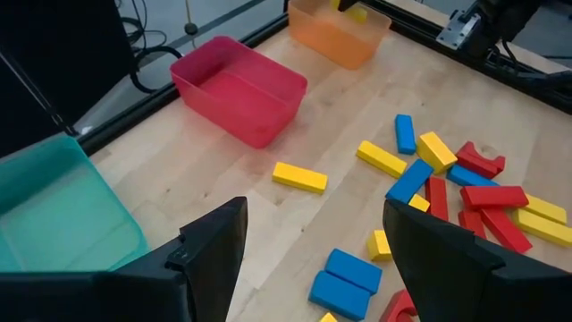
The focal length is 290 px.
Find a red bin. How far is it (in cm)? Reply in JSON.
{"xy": [243, 90], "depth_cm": 51.0}
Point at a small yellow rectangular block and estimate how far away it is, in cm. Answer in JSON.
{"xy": [433, 151], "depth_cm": 44.5}
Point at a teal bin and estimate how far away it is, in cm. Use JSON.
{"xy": [70, 231], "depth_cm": 34.5}
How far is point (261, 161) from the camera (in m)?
0.433
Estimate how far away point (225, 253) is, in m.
0.081
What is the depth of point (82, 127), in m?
1.413
